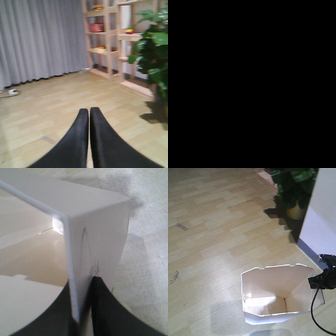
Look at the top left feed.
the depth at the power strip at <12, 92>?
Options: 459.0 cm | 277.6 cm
277.6 cm
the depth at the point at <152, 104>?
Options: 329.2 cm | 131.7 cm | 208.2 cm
208.2 cm
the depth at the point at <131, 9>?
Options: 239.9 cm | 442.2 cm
239.9 cm
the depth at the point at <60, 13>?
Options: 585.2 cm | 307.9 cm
307.9 cm
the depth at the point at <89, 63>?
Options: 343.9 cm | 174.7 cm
343.9 cm
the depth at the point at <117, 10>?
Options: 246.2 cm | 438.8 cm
246.2 cm
